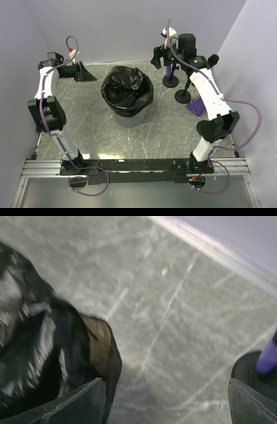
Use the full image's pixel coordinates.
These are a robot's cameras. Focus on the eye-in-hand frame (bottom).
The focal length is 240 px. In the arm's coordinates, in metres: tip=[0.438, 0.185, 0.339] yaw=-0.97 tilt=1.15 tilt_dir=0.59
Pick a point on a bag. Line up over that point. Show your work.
Bag: at (18, 349)
Where the gripper would land: (170, 408)
Error right in the picture ~ -0.120 m
Error up in the picture ~ 0.031 m
Picture right, in the arm's axes = (cos(yaw), sin(yaw)) = (cos(-0.97), sin(-0.97)) = (0.565, -0.825)
Picture up, in the arm's axes = (-sin(yaw), cos(yaw)) = (0.825, 0.565)
Move = error right * picture right + error up * picture up = -0.120 * (0.565, -0.825) + 0.031 * (0.825, 0.565) = (-0.042, 0.117) m
New position = tip + move = (0.438, 0.185) + (-0.042, 0.117) = (0.396, 0.302) m
Length of the move = sqrt((-0.042)**2 + 0.117**2) = 0.124 m
Lined up already (within 0.02 m)? 0.124 >= 0.02, so no
